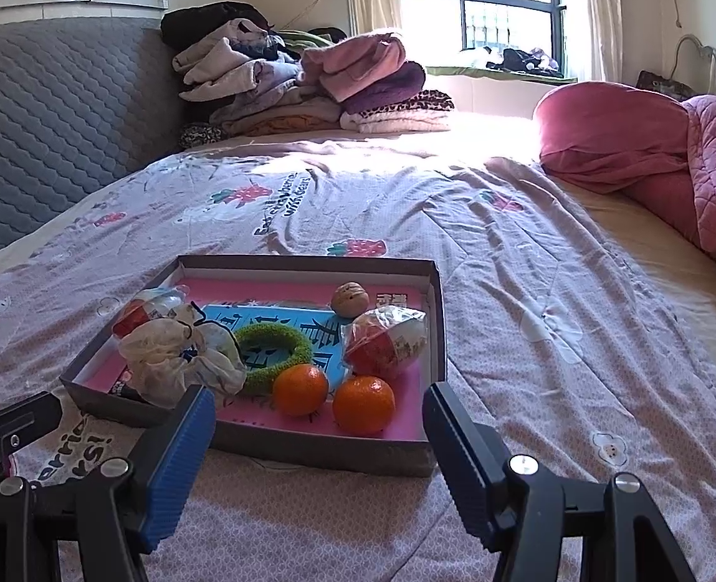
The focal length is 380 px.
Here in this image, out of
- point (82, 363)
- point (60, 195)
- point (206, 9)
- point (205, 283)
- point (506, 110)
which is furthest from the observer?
point (506, 110)

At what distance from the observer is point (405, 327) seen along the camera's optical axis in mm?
269

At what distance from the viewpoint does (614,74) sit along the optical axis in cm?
198.5

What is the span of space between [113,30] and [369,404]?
141.8cm

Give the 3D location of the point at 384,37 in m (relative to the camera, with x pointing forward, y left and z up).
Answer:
(1.049, -0.104, 0.825)

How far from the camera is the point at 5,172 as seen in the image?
55.8cm

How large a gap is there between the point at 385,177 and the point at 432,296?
1.254ft

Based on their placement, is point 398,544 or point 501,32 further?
point 501,32

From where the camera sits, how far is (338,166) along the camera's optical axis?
2.469 feet

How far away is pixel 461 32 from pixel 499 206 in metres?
3.075

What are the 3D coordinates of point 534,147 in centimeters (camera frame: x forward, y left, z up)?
(82.4, -44.0, 34.6)

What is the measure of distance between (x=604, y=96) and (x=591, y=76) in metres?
2.175

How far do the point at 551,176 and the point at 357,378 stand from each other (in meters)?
0.722

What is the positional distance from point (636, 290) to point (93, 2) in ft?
5.913

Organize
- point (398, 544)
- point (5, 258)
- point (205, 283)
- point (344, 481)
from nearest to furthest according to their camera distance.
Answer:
point (398, 544) < point (344, 481) < point (205, 283) < point (5, 258)

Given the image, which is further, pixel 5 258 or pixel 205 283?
pixel 5 258

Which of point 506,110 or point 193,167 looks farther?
point 506,110

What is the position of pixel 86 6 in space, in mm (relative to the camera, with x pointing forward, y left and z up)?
(860, 988, 1092)

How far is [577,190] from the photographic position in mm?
659

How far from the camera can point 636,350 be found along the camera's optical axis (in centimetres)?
28.7

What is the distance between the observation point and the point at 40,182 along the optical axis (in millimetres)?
667

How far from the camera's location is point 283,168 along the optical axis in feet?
2.518

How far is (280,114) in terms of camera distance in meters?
1.205
